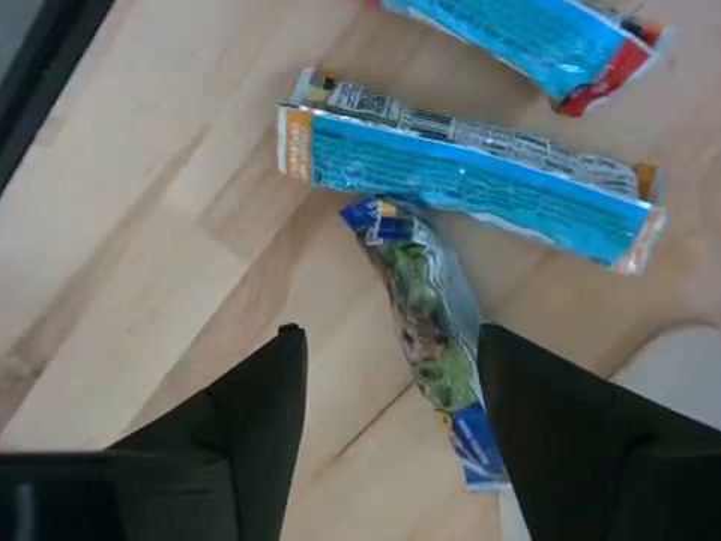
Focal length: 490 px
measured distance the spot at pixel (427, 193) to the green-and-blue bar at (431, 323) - 45 mm.
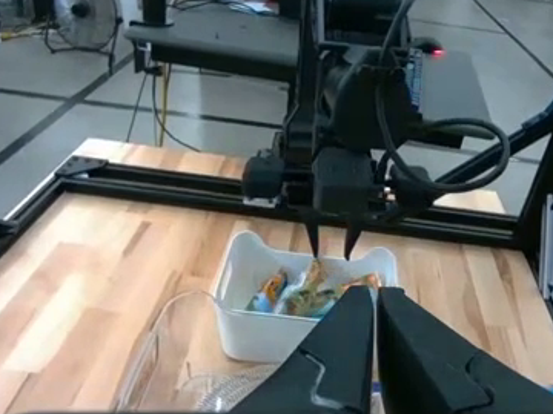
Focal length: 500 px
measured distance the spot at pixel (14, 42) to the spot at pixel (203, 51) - 3512 mm.
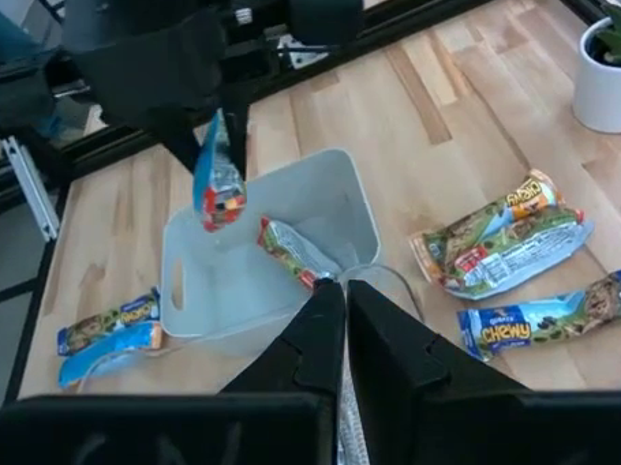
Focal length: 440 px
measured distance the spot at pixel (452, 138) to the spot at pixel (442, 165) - 37 mm.
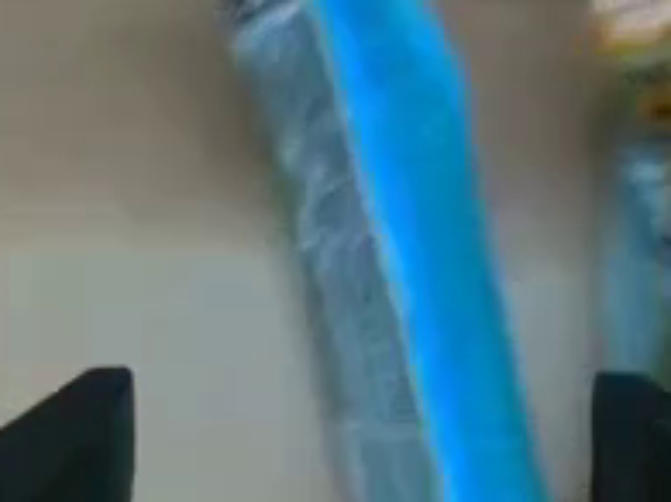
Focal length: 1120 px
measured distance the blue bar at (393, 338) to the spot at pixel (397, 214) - 19 mm.
